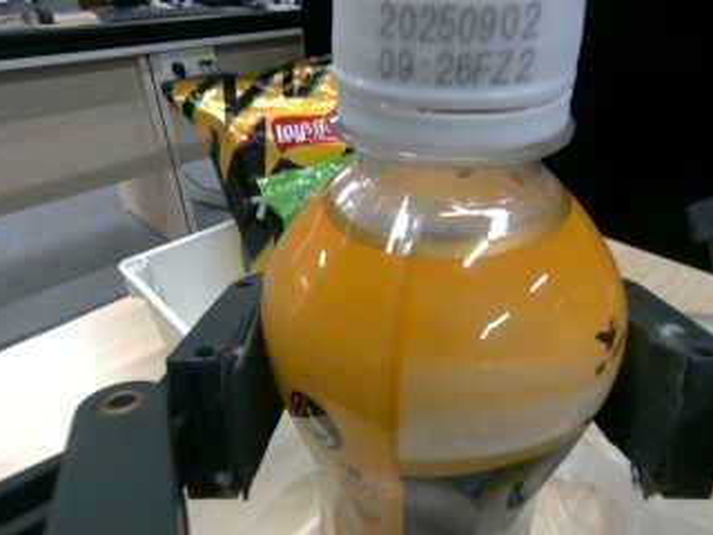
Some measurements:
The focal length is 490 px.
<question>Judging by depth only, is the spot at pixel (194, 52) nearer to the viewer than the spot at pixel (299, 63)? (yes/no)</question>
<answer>No</answer>
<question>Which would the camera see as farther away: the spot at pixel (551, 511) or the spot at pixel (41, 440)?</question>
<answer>spot at pixel (41, 440)</answer>
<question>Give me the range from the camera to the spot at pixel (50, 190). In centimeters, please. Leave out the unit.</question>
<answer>138.3</answer>
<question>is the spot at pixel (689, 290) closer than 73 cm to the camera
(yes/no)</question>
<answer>Yes</answer>
